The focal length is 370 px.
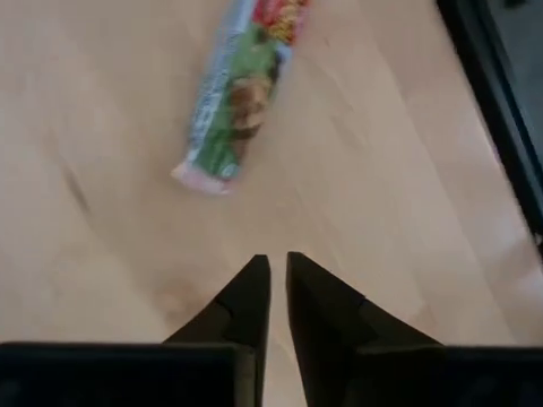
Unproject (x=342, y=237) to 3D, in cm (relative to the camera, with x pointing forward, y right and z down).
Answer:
(20.4, 3.8, 1.9)

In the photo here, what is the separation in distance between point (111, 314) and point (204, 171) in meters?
0.084

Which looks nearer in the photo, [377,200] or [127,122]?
[127,122]

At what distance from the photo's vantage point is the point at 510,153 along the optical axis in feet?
0.762

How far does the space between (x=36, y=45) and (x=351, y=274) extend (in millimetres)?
192

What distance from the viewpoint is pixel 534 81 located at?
230 millimetres

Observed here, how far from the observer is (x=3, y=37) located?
15.1 centimetres

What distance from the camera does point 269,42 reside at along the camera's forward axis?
6.97 inches

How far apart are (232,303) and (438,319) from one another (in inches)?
7.63

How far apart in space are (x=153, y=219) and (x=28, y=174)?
0.059 meters

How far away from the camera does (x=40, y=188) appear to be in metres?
0.160

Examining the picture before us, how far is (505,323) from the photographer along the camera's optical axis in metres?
0.240

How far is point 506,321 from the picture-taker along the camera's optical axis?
0.240m

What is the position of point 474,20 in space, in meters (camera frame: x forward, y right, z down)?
(0.215, 0.114, -0.103)

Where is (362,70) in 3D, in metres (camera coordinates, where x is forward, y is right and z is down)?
(0.200, 0.048, -0.071)

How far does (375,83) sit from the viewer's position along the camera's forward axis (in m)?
0.203

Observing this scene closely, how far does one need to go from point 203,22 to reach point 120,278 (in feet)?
0.429

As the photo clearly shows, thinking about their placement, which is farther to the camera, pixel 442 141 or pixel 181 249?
pixel 442 141

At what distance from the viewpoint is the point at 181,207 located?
17.9 centimetres

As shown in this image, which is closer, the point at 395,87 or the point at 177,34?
the point at 177,34

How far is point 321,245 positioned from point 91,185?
121mm
